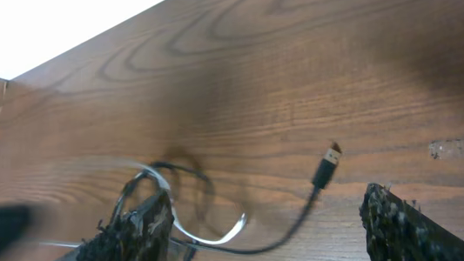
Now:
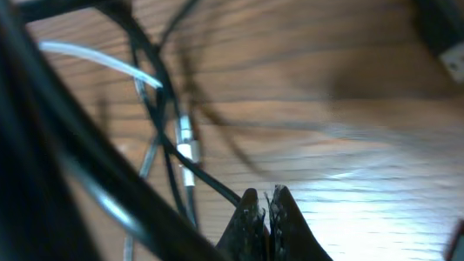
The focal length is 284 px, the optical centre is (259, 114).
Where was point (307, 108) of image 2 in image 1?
[287, 181]
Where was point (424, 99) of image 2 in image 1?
[337, 182]
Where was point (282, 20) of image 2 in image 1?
[280, 138]
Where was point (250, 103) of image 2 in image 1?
[260, 176]
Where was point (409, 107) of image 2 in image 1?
[331, 185]
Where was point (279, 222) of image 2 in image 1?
on the gripper
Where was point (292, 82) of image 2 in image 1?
[282, 167]
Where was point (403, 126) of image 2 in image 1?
[328, 194]
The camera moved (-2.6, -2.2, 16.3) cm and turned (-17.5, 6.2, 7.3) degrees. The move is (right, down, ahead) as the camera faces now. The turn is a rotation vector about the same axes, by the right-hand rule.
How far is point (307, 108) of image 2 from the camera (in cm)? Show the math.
Match in image 1: (287, 181)
Lens distortion: small
With the camera's turn undone = (287, 181) rotated by (17.5, -6.2, -7.3) degrees = (258, 91)
Parallax in x = 258 - 307 = -49 px
Pixels from centre = 258 - 259 = -1 px
Depth = (focal length * move right - pixels from centre * move ahead) / parallax = (284 * (-2.6) - (-1) * 16.3) / (-49) = (-738.4 - (-16.3)) / (-49) = -722.1 / (-49) = 14.7 cm
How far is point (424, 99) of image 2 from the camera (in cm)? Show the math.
Match in image 1: (337, 182)
Lens distortion: small
With the camera's turn undone = (337, 182) rotated by (17.5, -6.2, -7.3) degrees = (306, 86)
Parallax in x = 306 - 424 = -118 px
Pixels from centre = 306 - 259 = 47 px
Depth = (focal length * move right - pixels from centre * move ahead) / parallax = (284 * (-2.6) - 47 * 16.3) / (-118) = (-738.4 - 766.1) / (-118) = -1504.5 / (-118) = 12.8 cm
